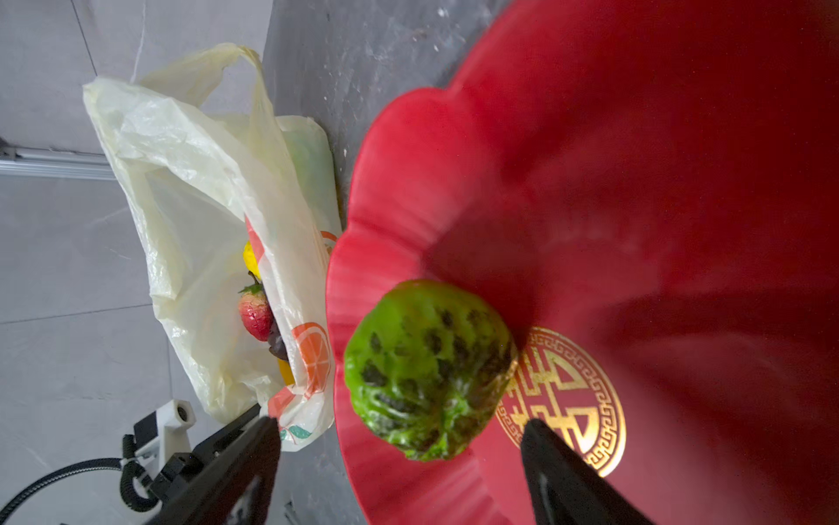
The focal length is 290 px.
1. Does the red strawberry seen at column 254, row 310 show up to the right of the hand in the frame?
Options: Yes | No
No
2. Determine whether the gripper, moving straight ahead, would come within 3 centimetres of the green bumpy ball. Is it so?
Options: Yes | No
Yes
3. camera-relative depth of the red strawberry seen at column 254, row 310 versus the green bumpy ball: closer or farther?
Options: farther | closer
farther
